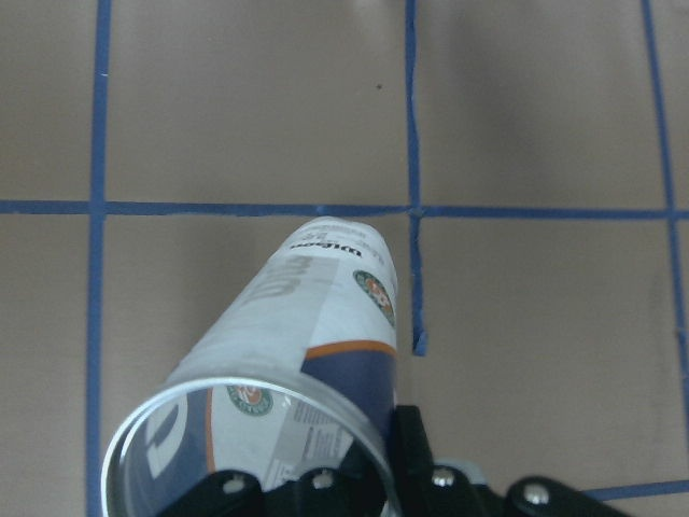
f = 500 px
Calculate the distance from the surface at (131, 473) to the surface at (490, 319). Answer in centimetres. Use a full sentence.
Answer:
As the crow flies, the surface at (131, 473) to the surface at (490, 319) is 32.3 cm.
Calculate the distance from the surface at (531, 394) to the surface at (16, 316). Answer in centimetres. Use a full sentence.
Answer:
As the crow flies, the surface at (531, 394) to the surface at (16, 316) is 40.4 cm.
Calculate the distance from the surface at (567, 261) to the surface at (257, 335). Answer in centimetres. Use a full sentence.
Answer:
As the crow flies, the surface at (567, 261) to the surface at (257, 335) is 35.7 cm.
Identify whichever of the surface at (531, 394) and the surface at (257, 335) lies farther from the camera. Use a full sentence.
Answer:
Seen from the camera, of the surface at (531, 394) and the surface at (257, 335) the further one is the surface at (531, 394).
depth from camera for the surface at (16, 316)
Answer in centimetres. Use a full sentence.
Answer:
The surface at (16, 316) appears at a camera distance of 35.8 cm.
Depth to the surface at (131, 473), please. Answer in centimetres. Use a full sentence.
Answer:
The image puts the surface at (131, 473) at a depth of 15.5 cm.
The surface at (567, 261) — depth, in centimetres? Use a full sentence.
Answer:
The surface at (567, 261) has a depth from the camera of 43.4 cm.
